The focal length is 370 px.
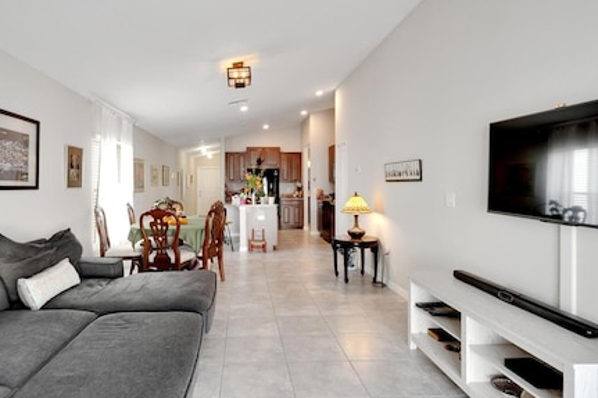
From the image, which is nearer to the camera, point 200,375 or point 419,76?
point 200,375

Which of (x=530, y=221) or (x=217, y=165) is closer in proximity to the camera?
(x=530, y=221)

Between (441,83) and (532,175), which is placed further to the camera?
(441,83)

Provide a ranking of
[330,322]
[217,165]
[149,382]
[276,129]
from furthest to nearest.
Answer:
[217,165] > [276,129] > [330,322] > [149,382]

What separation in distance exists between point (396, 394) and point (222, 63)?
3465 mm

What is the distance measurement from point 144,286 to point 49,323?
836 millimetres

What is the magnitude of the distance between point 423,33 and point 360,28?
72 cm

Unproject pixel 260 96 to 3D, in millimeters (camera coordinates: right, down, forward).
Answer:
(-659, -1692, 5998)

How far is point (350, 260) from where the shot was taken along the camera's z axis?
580cm

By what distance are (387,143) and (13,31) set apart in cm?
392

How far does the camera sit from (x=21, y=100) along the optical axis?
2923 mm

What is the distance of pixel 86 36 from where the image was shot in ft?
8.84

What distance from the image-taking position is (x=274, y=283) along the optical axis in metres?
4.93

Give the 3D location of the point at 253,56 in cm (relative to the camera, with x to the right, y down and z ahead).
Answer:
(-52, -160, 405)

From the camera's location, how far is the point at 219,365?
8.73ft

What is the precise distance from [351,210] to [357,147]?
51.8 inches

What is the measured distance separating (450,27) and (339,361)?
2898 mm

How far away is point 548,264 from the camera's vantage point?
7.88ft

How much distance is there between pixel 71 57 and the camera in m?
3.01

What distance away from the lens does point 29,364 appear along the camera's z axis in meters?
1.67

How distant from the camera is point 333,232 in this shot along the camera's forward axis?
7.46 metres

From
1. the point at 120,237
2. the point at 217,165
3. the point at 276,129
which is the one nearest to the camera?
the point at 120,237

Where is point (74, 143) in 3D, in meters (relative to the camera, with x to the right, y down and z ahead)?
(-2.50, -0.62, 3.89)
